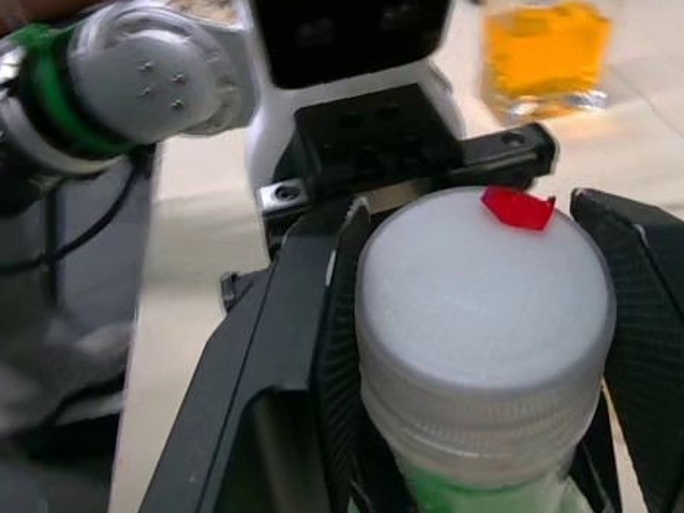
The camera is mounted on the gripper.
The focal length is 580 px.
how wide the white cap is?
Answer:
3.3 cm
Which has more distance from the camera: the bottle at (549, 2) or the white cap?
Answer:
The bottle
